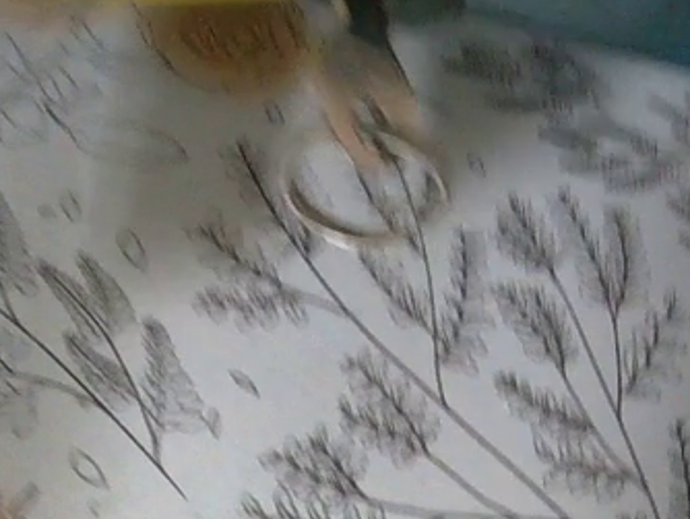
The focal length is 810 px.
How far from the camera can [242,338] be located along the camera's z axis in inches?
5.11

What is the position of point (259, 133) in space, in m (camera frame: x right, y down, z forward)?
(-0.016, -0.022, 0.147)

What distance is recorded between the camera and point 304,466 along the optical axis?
0.402 ft

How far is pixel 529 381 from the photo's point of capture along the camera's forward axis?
0.136 meters

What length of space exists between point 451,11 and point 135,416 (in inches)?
2.87

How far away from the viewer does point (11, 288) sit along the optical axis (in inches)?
4.95

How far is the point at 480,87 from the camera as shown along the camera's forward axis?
0.161 m

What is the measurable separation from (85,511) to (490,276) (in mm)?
78

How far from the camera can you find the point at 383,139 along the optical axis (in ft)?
0.497

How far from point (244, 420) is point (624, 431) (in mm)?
63

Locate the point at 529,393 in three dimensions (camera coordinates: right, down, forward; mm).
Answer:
(30, 22, 135)

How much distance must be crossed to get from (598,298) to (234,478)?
71mm

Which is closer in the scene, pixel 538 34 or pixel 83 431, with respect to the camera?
pixel 83 431

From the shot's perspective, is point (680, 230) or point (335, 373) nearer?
point (335, 373)

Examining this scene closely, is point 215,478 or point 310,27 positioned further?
point 310,27

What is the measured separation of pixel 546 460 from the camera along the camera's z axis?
13.1cm

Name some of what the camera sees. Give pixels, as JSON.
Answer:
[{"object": "thin silvery ring", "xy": [362, 187]}]

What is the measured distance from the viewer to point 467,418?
0.131 metres
